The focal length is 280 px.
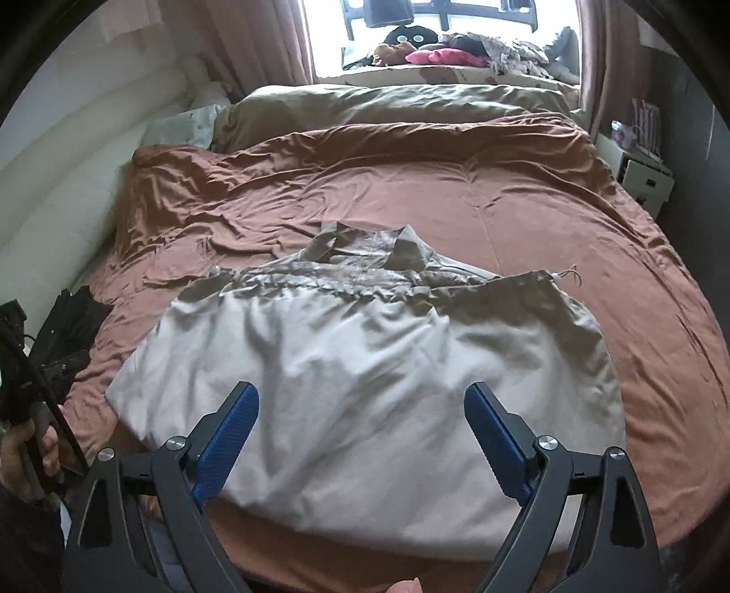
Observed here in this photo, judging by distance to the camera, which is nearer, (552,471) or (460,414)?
(552,471)

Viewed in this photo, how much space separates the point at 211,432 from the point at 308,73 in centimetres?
168.2

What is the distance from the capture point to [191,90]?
1124 millimetres

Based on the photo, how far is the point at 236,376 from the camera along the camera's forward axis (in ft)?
1.042

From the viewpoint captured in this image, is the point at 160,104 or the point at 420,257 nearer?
the point at 420,257

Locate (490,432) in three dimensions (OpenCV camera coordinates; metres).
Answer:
(0.047, 0.045, 0.089)

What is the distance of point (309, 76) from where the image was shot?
1.157 metres

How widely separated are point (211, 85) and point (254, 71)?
1.021ft

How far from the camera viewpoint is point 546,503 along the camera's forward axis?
1.85 inches

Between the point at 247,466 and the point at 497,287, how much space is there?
0.351 m

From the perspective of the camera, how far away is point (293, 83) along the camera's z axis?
118.6 cm

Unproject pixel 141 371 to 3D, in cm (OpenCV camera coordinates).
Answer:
(-31.9, 9.5, 32.5)

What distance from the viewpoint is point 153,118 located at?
0.950m

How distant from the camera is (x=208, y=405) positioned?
0.948ft

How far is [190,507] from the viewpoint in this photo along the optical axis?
0.155 feet

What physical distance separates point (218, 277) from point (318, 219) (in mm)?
239

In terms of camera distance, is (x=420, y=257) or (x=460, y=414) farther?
(x=420, y=257)
